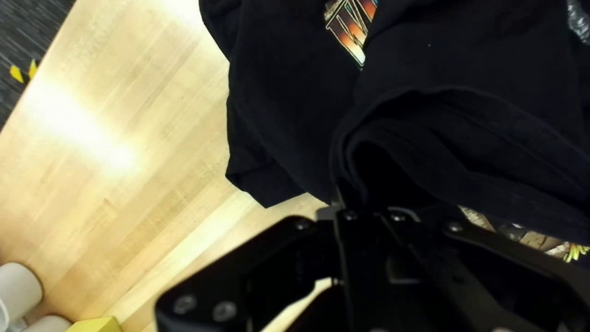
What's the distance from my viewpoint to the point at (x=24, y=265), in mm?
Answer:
496 mm
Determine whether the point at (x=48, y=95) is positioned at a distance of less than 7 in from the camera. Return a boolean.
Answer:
false
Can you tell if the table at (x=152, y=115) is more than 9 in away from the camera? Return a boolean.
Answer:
true
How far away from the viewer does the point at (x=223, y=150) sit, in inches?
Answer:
14.2 in
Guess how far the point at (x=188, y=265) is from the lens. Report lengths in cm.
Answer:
42.1 cm
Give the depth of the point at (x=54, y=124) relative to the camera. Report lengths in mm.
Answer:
407 mm
